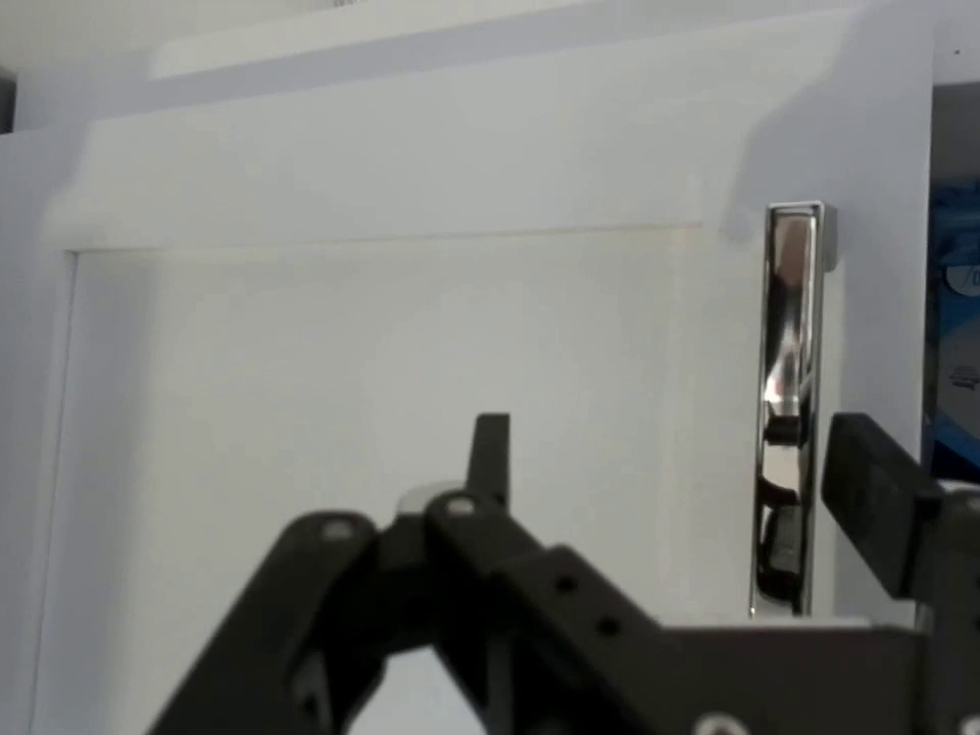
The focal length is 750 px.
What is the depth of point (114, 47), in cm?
41.0
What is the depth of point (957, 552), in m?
0.101
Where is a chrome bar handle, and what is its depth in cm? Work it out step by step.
Position in the image: (790, 338)
Edge pixels: (779, 604), (797, 203)
Apparent size = sqrt((797 - 779)^2 + (604 - 203)^2) = 401 px
Real size ≈ 9.6 cm
Depth = focal length * real size / apparent size = 750 * 9.6 / 401 = 18.0 cm
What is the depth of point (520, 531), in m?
0.113
